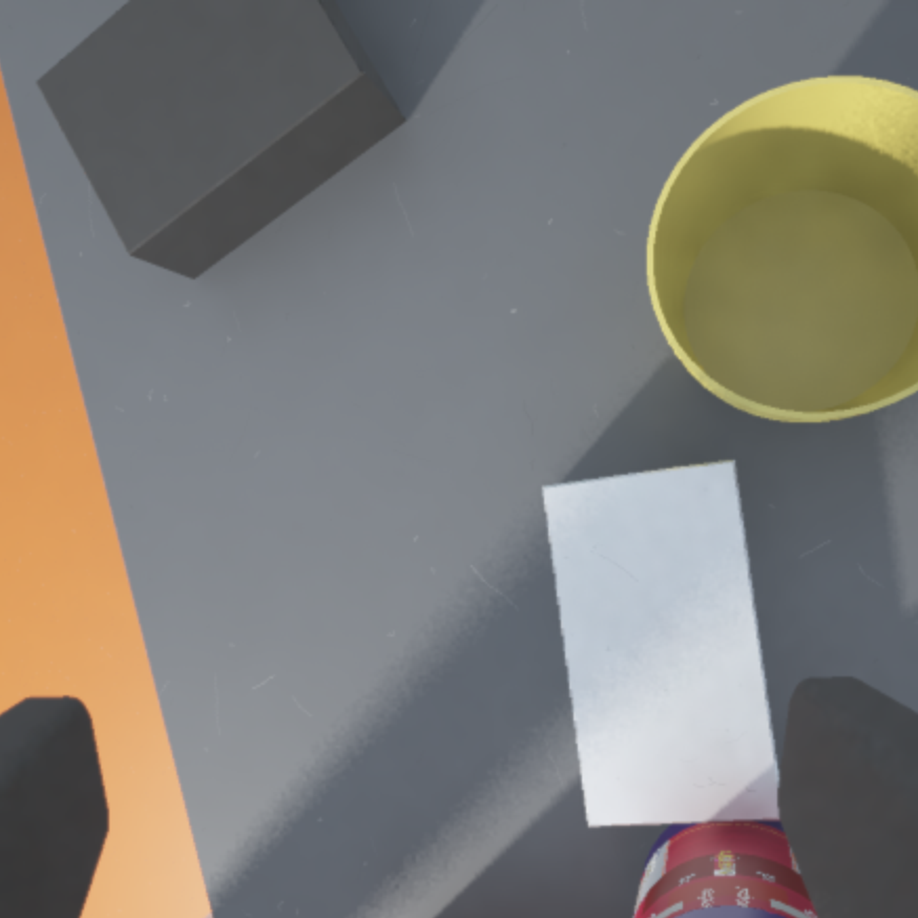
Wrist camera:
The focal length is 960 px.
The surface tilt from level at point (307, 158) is 90 deg.
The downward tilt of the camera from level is 75 deg.
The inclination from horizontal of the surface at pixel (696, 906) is 90 deg.
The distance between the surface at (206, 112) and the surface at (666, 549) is 207 mm.
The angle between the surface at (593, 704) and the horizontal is 0 deg.
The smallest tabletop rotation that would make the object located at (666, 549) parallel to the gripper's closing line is 84 deg.
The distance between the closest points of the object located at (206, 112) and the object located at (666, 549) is 140 mm.
